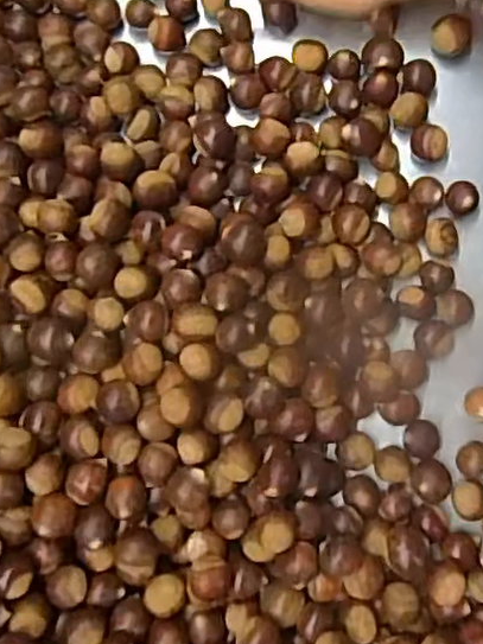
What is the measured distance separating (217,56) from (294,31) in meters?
0.053

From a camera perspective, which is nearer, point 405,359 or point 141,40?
point 405,359

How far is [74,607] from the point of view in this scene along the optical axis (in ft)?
1.363

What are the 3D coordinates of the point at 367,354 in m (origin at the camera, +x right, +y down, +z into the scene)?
(0.074, 0.018, 0.428)

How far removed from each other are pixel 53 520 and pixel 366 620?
0.569ft

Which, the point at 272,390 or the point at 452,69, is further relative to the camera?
the point at 452,69

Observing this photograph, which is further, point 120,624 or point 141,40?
point 141,40

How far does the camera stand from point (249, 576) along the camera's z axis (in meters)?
0.413

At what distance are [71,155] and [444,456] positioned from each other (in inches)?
11.28

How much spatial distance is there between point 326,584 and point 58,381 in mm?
184

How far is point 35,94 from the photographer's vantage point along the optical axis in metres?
0.454

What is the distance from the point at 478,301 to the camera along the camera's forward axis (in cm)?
45.2

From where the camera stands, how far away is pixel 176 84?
18.25 inches

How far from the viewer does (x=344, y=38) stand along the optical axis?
470 mm

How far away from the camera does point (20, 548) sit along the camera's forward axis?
16.07 inches

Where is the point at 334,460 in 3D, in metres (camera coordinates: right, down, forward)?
(0.056, 0.080, 0.440)

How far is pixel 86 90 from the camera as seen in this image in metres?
0.472

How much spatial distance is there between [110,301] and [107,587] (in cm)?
15.6

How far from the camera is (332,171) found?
0.446 meters

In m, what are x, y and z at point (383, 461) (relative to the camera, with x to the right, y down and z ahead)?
(0.083, 0.079, 0.427)

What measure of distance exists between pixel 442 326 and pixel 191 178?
174mm
